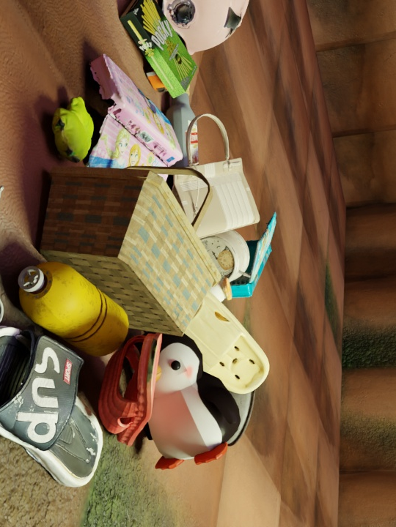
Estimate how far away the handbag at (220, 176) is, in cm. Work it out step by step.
Opposite edges: (197, 116), (235, 229)
Physical size ~ 20.1 cm
Apparent size = sqrt((235 - 197)**2 + (229 - 116)**2) = 119 px
Focal length ~ 670 px
Distance = focal length * physical size / apparent size = 670 * 20.1 / 119 = 113.2 cm
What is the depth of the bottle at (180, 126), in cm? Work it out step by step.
Opposite edges: (178, 96), (186, 166)
Physical size ~ 12.1 cm
Apparent size = sqrt((186 - 178)**2 + (166 - 96)**2) = 70 px
Distance = focal length * physical size / apparent size = 670 * 12.1 / 70 = 115.8 cm
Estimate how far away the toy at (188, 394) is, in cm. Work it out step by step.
Opposite edges: (172, 335), (172, 469)
Physical size ~ 18.9 cm
Apparent size = 469 - 335 = 134 px
Distance = focal length * physical size / apparent size = 670 * 18.9 / 134 = 94.5 cm
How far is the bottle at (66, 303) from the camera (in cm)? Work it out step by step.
Opposite edges: (19, 273), (121, 344)
Physical size ~ 13.7 cm
Apparent size = sqrt((121 - 19)**2 + (344 - 273)**2) = 124 px
Distance = focal length * physical size / apparent size = 670 * 13.7 / 124 = 74.0 cm
